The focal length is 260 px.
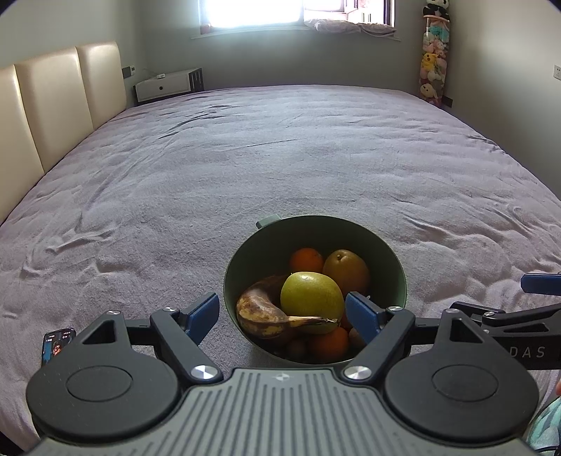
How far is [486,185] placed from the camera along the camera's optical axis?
1.759 ft

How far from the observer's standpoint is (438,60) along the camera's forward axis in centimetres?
167.1

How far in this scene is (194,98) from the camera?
1314 millimetres

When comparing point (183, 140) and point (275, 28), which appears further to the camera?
point (275, 28)

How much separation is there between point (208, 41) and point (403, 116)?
70.26 inches

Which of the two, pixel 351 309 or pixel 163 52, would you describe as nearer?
pixel 351 309

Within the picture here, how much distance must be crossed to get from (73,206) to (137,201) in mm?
230

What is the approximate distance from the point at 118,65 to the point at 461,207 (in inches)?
74.49

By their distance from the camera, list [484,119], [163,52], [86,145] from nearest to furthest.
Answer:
1. [86,145]
2. [484,119]
3. [163,52]

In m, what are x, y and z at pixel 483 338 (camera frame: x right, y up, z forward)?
(0.069, -0.036, 0.065)

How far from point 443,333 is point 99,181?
819 mm

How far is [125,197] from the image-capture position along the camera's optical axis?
53.8 cm

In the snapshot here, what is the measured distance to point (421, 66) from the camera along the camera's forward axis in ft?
6.057

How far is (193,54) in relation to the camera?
5.788 feet

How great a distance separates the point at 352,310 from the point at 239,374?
0.274 feet

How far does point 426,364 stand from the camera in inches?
2.30

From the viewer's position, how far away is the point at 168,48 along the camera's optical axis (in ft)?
5.556

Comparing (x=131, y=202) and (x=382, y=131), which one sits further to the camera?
(x=382, y=131)

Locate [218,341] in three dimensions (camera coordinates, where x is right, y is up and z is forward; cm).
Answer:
(-7.6, -12.8, 28.9)

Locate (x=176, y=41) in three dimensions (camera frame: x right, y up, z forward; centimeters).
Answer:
(-91.4, 166.8, 166.6)

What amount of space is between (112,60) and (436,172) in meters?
1.776

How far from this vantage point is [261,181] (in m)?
0.554

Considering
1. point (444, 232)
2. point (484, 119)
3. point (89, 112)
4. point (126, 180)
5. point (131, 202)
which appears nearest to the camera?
point (444, 232)
